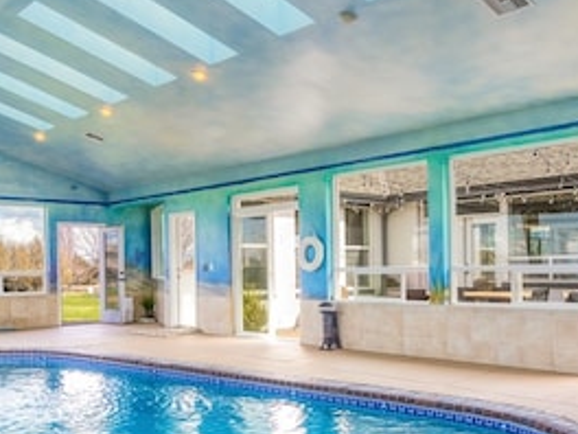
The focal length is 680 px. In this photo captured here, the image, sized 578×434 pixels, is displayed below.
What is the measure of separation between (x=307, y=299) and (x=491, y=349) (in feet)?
9.99

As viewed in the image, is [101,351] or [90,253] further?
[90,253]

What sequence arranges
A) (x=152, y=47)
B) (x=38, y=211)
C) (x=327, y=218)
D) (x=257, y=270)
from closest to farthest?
(x=152, y=47)
(x=327, y=218)
(x=257, y=270)
(x=38, y=211)

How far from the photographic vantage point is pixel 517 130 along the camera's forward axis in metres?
7.44

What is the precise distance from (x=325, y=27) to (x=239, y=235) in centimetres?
533

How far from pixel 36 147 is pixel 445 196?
762cm

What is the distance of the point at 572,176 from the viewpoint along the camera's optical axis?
9.52m

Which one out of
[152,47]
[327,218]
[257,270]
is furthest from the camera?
[257,270]

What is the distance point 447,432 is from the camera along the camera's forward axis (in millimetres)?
4951

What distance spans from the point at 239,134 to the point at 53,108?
9.74 feet

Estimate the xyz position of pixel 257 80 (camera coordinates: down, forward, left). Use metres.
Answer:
(-1.52, 8.01, 0.35)

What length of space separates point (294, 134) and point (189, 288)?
4.68 m

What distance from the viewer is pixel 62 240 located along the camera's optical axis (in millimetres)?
13848

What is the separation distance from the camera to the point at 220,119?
368 inches

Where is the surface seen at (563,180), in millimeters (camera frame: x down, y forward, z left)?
(-488, 9748, -3951)

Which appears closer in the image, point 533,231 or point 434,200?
point 434,200

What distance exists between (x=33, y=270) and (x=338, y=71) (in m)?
8.37

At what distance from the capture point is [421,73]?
7.07 metres

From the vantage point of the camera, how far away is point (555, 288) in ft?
24.0

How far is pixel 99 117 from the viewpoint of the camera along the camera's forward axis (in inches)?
408

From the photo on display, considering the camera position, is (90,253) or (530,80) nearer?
(530,80)

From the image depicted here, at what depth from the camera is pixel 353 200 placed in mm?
9744

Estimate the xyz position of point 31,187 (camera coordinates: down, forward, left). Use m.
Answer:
(-0.50, 13.26, 4.87)
